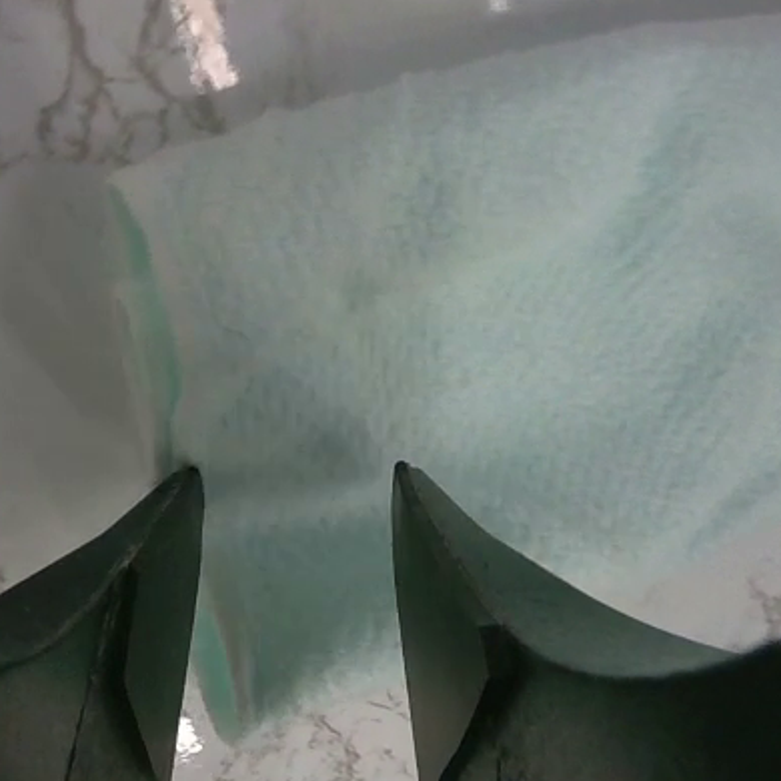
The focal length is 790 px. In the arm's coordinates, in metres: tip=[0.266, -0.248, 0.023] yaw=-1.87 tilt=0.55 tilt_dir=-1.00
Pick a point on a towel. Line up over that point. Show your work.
Towel: pixel (603, 279)
Where the gripper would land: (267, 453)
Error right in the picture ≈ 0.075 m
Error up in the picture ≈ 0.029 m
Picture right, in the arm's axes = (cos(yaw), sin(yaw)) = (cos(-1.87), sin(-1.87)) = (-0.295, -0.956)
Picture up, in the arm's axes = (-sin(yaw), cos(yaw)) = (0.956, -0.295)
Move = error right * picture right + error up * picture up = 0.075 * (-0.295, -0.956) + 0.029 * (0.956, -0.295) = (0.006, -0.080) m
Target = tip + move = (0.266, -0.248) + (0.006, -0.080) = (0.272, -0.328) m
Distance to move = sqrt(0.006^2 + (-0.080)^2) = 0.080 m
Lined up already (within 0.02 m)? 0.080 >= 0.02, so no
